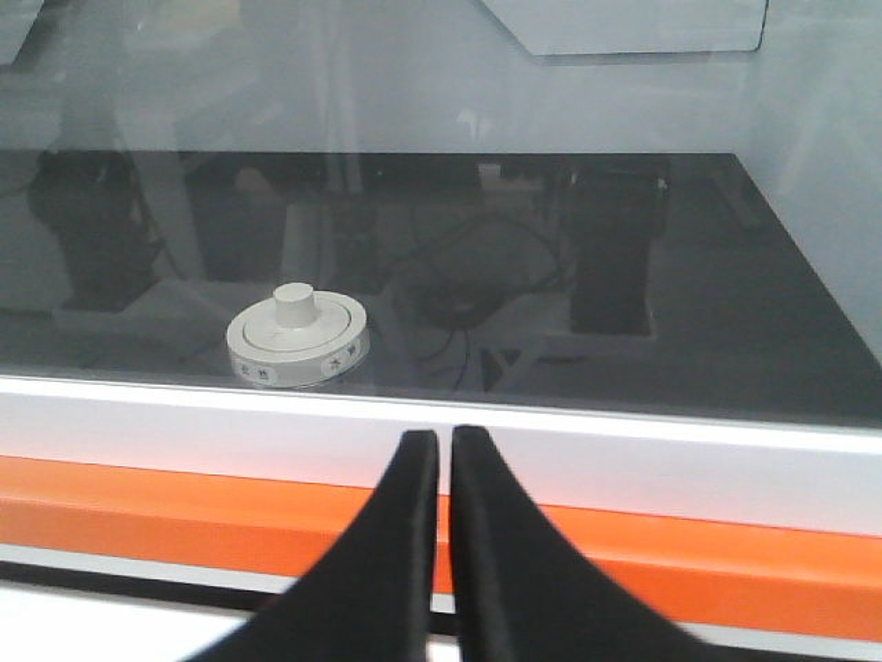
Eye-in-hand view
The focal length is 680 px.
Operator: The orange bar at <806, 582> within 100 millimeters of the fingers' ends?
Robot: no
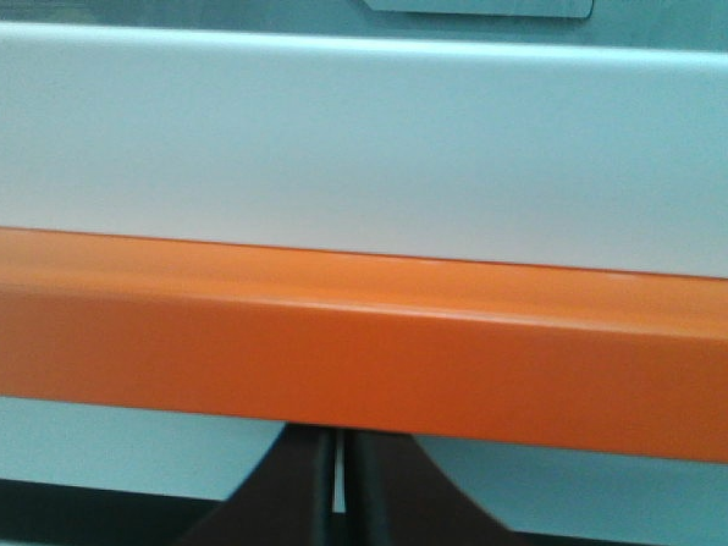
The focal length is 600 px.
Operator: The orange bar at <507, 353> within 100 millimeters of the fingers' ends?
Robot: yes
